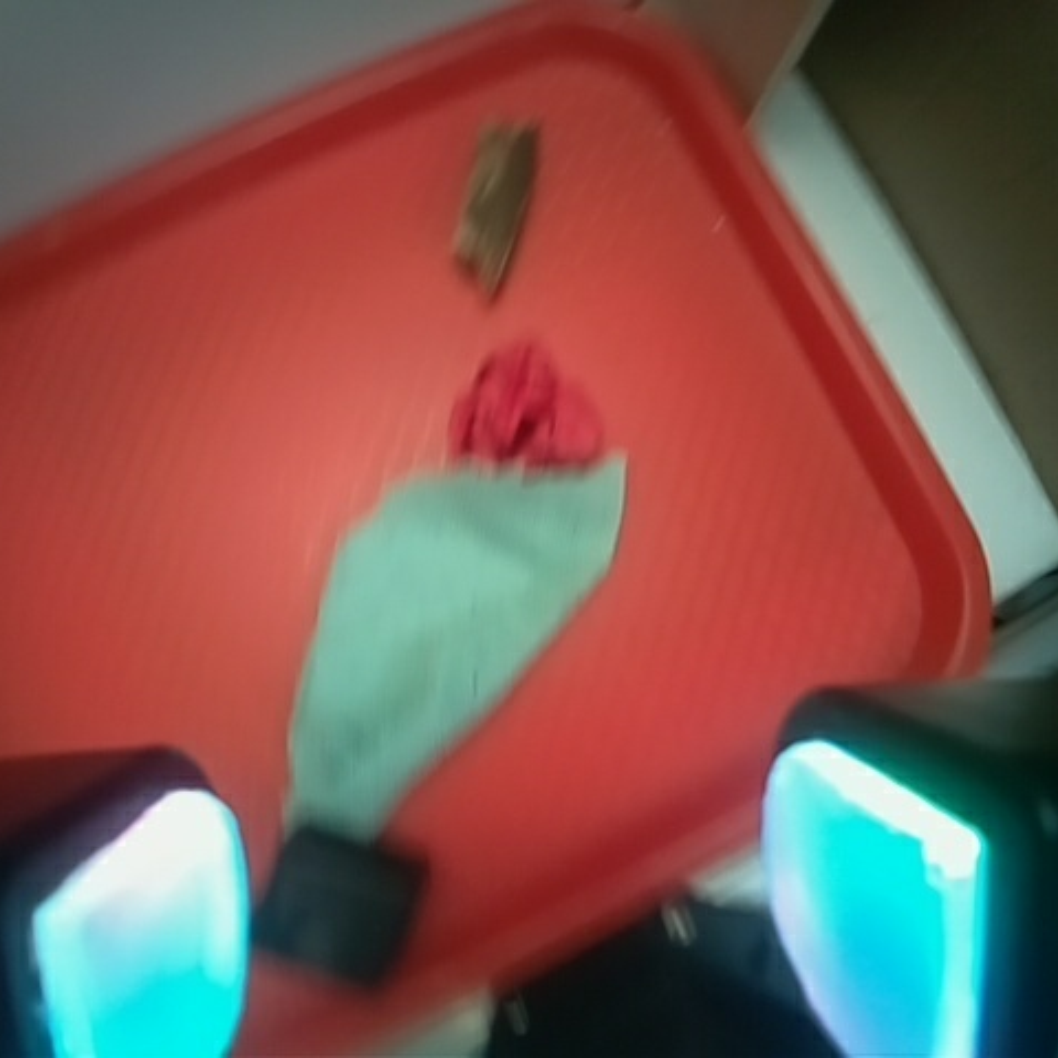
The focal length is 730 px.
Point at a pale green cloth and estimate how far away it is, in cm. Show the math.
Pixel: (472, 563)
Edge pixels: (293, 778), (544, 474)
Apparent span = sqrt((544 - 293)^2 + (778 - 474)^2) = 394 px
Physical span ≈ 13.4 cm
Depth = focal length * physical span / apparent span = 730 * 13.4 / 394 = 24.8 cm
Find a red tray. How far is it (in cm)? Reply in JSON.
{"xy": [120, 430], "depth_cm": 25.5}
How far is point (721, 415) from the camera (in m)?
0.267
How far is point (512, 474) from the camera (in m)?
0.243
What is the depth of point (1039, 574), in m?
0.270
